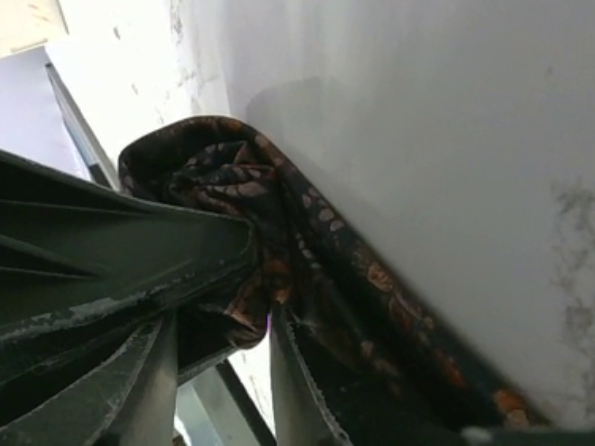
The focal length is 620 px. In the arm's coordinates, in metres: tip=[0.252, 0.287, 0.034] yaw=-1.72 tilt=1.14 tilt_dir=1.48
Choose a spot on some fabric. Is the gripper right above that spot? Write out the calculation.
Fabric: pixel (200, 163)
Spot straight below the gripper: (223, 318)
Error right in the image ≈ -0.035 m
Error up in the image ≈ 0.016 m
Image right, in the arm's axes = (cos(yaw), sin(yaw)) = (cos(-1.72), sin(-1.72)) = (-0.149, -0.989)
Image up, in the arm's axes = (-sin(yaw), cos(yaw)) = (0.989, -0.149)
Move = error right × image right + error up × image up = -0.035 × (-0.149, -0.989) + 0.016 × (0.989, -0.149) = (0.021, 0.032) m
Target = tip + move = (0.252, 0.287) + (0.021, 0.032) = (0.273, 0.319) m
Distance to move = √(0.021² + 0.032²) = 0.038 m
Lined up (within 0.02 m)? 0.038 ≥ 0.02, so no
